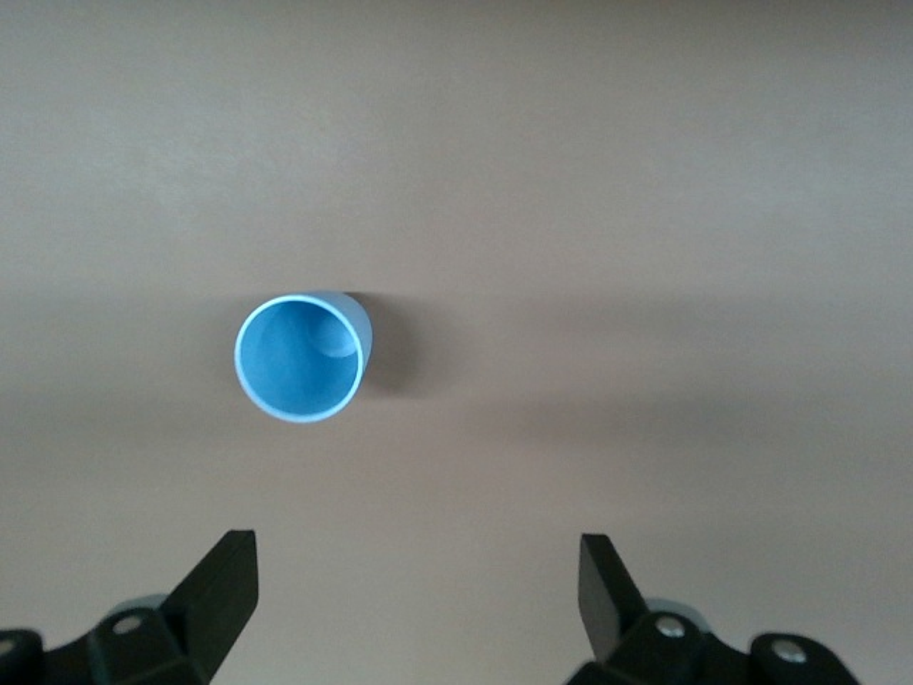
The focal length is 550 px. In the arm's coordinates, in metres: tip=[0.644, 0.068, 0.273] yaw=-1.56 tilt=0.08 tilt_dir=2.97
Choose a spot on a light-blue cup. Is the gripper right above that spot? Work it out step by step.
Light-blue cup: pixel (303, 346)
Spot straight below the gripper: (448, 350)
Offset right in the image ≈ -0.112 m
Offset up in the image ≈ 0.008 m
Image right, in the arm's axes = (cos(yaw), sin(yaw)) = (cos(-1.56), sin(-1.56)) = (0.011, -1.000)
Image up, in the arm's axes = (-sin(yaw), cos(yaw)) = (1.000, 0.011)
Move = offset right * image right + offset up * image up = -0.112 * (0.011, -1.000) + 0.008 * (1.000, 0.011) = (0.007, 0.112) m
Target = tip + move = (0.644, 0.068) + (0.007, 0.112) = (0.651, 0.180) m
Length of the move = sqrt(0.007^2 + 0.112^2) = 0.112 m
Lined up (within 0.02 m)? 0.112 >= 0.02, so no
